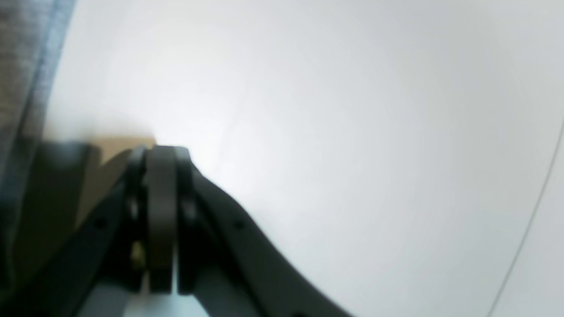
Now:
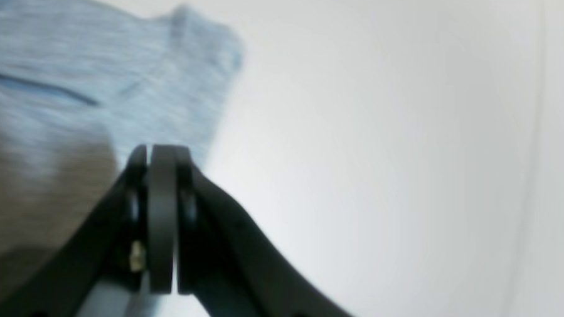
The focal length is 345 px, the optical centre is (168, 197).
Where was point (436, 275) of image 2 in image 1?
[460, 142]
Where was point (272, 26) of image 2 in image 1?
out of view
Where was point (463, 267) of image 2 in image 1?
[500, 128]
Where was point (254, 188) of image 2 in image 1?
[187, 10]
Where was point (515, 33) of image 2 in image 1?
out of view
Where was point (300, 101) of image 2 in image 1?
out of view
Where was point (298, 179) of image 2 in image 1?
out of view
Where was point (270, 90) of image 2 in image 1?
out of view
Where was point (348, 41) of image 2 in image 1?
out of view
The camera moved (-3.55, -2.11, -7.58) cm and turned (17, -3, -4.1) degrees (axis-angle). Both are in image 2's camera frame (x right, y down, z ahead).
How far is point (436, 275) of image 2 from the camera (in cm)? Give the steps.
Match in image 1: (460, 142)
Lens distortion: small
Without the rotation = (460, 142) rotated by (-17, 3, 4.1) degrees = (494, 268)
Disparity in x = 494 − 436 = 58 px
Pixels from centre = 494 − 168 = 326 px
Depth = (focal length × move right − pixels from centre × move ahead) ÷ disparity = (345 × (-3.55) − 326 × (-7.58)) ÷ 58 = (-1224.75 − (-2471.08)) ÷ 58 = 1246.33 ÷ 58 = 21.5 cm
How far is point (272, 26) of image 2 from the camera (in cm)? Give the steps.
Match in image 1: out of view, so can't triangulate
Depth ≈ 21.6 cm
